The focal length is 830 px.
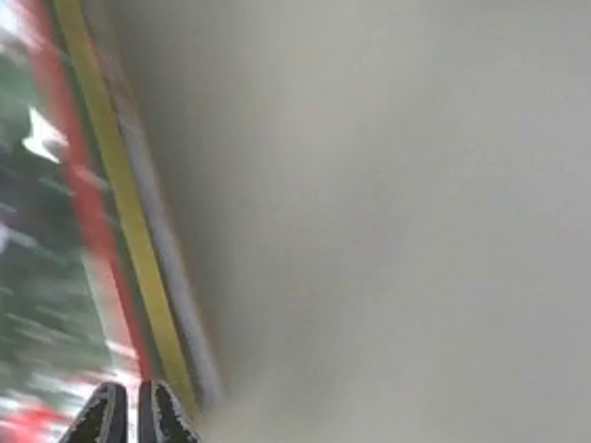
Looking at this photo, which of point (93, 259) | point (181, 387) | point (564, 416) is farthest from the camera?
point (564, 416)

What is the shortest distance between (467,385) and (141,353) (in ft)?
0.35

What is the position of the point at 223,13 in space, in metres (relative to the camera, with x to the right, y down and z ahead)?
(-0.023, -0.065, 0.262)

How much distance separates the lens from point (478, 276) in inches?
10.15

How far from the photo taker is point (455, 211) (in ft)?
0.85

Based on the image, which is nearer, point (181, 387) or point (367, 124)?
point (181, 387)

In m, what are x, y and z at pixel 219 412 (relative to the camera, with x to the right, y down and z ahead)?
(-0.024, 0.062, 0.263)

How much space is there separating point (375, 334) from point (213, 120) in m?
0.08

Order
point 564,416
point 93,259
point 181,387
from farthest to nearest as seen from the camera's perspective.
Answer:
point 564,416 > point 181,387 > point 93,259

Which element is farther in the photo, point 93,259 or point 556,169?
point 556,169

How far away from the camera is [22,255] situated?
19.6 centimetres

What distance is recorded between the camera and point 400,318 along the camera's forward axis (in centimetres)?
25.9

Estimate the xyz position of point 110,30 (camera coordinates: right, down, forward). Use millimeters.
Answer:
(-58, -61, 260)

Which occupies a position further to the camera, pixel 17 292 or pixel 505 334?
pixel 505 334

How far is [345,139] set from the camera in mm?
260

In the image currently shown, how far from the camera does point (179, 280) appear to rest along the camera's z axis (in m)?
0.25

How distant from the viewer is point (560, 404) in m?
0.26

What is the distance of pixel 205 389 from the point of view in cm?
26.1

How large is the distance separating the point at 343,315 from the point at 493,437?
0.06 metres

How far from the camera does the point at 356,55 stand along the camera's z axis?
0.26 m

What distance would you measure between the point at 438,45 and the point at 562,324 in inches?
3.55

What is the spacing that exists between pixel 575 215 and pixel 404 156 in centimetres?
5.1

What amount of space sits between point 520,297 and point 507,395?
0.03m
